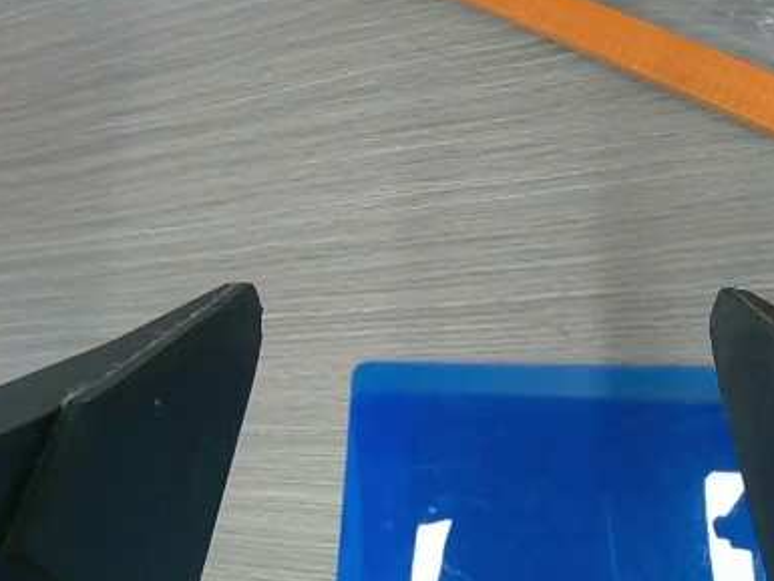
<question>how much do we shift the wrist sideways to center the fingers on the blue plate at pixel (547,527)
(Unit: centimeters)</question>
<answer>2.3 cm right</answer>
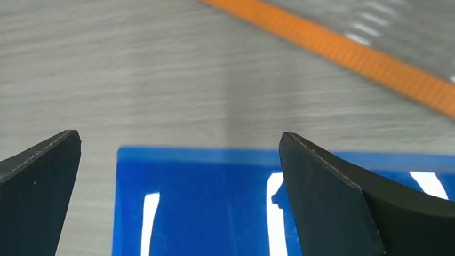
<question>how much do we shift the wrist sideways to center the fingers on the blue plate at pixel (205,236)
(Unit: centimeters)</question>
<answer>2.2 cm right</answer>
